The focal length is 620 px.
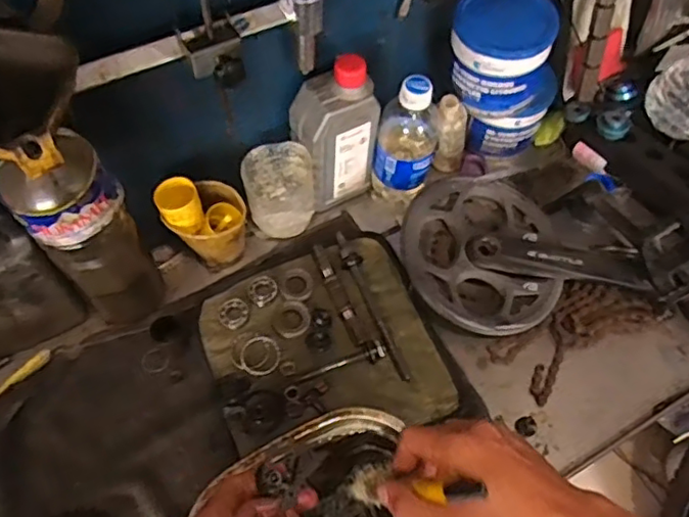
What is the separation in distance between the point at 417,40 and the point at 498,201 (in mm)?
194

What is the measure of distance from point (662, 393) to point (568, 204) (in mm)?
232

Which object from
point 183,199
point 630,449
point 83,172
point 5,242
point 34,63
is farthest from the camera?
point 630,449

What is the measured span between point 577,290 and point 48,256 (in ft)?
1.687

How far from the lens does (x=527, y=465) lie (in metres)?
0.433

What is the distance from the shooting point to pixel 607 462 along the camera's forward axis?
4.547 feet

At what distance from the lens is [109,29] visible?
0.471 m

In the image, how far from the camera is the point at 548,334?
0.631 m

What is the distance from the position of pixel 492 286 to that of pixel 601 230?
6.64 inches

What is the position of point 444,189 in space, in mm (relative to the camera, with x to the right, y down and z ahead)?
(108, -74, 665)

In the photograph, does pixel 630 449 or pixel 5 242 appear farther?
pixel 630 449

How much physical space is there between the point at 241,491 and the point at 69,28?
0.369 meters

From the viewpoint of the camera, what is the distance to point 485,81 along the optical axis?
2.074 ft

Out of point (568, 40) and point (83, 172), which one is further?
point (568, 40)

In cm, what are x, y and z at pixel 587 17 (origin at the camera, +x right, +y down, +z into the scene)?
(26.0, -25.8, 66.0)

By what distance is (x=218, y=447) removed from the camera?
0.570 m

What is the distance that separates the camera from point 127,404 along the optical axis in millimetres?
588

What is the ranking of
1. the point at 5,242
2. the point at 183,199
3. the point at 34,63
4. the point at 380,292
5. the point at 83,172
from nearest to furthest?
the point at 34,63 < the point at 83,172 < the point at 5,242 < the point at 183,199 < the point at 380,292

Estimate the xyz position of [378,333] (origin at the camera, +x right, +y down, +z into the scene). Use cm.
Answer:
(3.5, 7.7, 63.2)

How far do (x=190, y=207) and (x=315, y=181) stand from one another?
0.434ft

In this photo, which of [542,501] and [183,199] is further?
[183,199]

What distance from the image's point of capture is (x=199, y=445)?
1.860 feet

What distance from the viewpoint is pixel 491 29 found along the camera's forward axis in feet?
2.009
